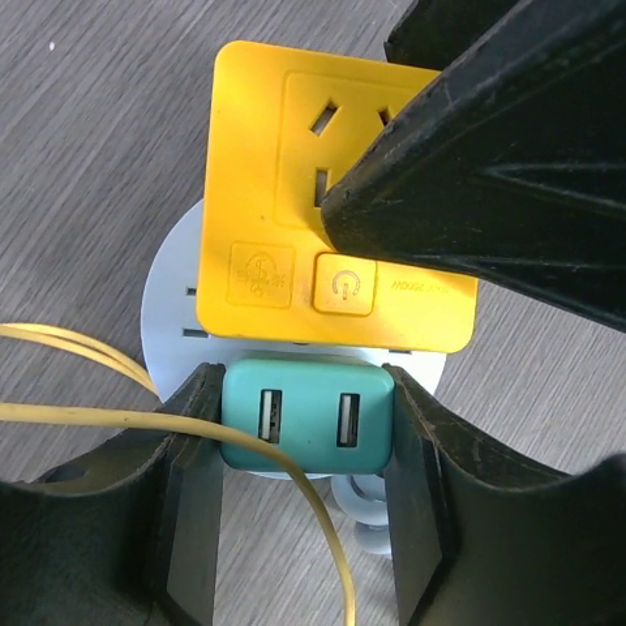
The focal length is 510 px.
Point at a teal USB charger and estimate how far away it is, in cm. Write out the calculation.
Pixel: (320, 407)
Opposite edges: (305, 471), (308, 357)
Apparent size = √((308 - 305)² + (471 - 357)²) = 114 px
Actual size ≈ 2.6 cm
Distance = focal length × actual size / apparent size = 510 × 2.6 / 114 = 11.6 cm
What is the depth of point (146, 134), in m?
0.182
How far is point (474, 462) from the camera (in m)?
0.079
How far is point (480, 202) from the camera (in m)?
0.075
